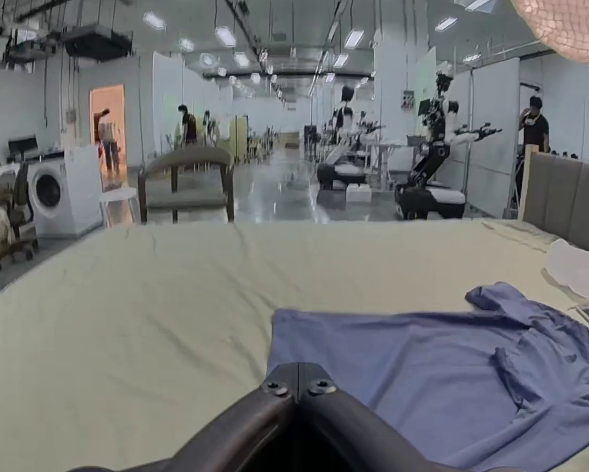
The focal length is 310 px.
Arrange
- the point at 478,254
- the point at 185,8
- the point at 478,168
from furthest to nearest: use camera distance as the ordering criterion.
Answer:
the point at 185,8 → the point at 478,168 → the point at 478,254

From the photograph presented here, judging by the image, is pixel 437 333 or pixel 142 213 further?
pixel 142 213

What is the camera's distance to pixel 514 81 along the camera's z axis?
7.417 ft

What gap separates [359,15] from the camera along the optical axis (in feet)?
19.660

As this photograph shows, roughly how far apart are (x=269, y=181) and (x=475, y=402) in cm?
514.5

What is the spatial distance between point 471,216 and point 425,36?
15.085ft

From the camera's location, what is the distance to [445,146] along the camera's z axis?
2703 millimetres

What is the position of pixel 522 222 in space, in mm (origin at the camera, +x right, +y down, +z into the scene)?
(1118, -66, 1223)

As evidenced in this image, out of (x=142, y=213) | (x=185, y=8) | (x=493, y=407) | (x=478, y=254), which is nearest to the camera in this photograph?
(x=493, y=407)

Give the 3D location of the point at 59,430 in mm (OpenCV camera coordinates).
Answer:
(-327, 272, 282)

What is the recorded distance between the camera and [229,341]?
20.26 inches

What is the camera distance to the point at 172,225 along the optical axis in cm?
119.5

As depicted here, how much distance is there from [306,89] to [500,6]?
5.962 m

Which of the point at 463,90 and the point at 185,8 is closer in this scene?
the point at 463,90

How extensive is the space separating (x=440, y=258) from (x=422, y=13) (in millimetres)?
6836

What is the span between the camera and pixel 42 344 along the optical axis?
17.49 inches

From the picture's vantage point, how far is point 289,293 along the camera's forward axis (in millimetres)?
685

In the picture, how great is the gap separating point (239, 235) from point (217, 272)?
0.988 feet

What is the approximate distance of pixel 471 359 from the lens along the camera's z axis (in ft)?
1.447

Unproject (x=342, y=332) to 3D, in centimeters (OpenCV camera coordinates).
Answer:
(8.7, 17.7, 53.9)

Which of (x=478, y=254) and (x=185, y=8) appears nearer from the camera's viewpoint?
(x=478, y=254)

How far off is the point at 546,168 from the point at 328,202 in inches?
112.45

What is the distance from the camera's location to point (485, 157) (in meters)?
3.026
